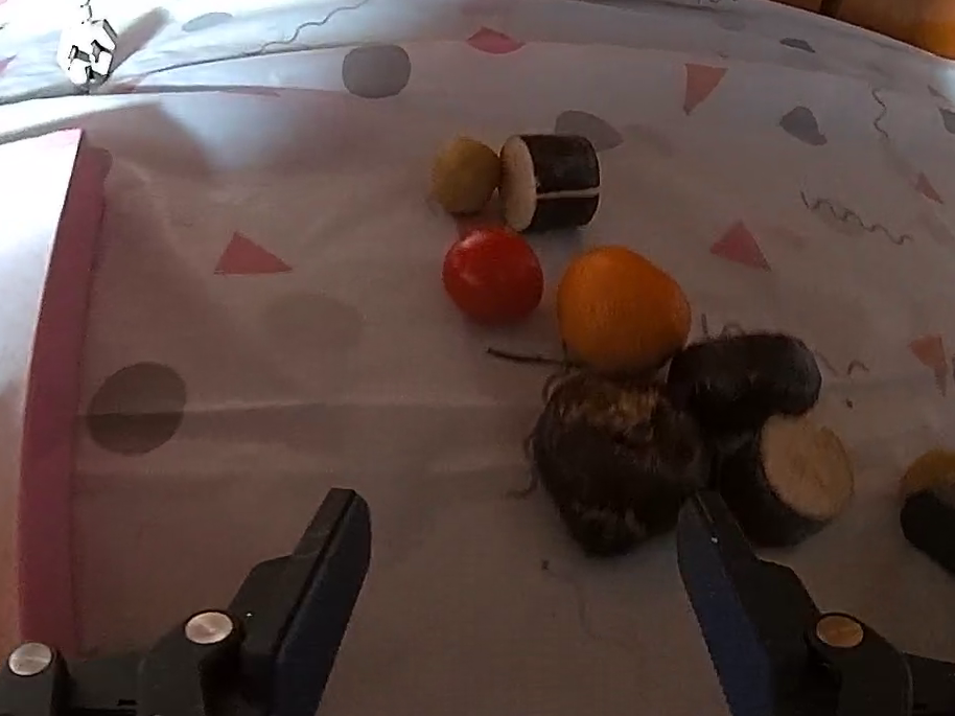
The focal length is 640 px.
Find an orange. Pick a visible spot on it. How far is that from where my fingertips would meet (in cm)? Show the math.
Where the fingertips would meet: pixel (519, 498), depth ≈ 13.1 cm
Orange: pixel (622, 313), depth ≈ 17.5 cm
Forward = object depth - fingertip depth = 17.5 - 13.1 = 4.4 cm
Right of the fingertips ≈ 2.8 cm
Down from the fingertips ≈ -4.0 cm
Distance = √(forward² + right² + down²) = √(4.4² + 2.8² + (-4.0)²) = 6.6 cm
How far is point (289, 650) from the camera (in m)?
0.072
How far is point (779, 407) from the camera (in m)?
0.163
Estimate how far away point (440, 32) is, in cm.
32.0
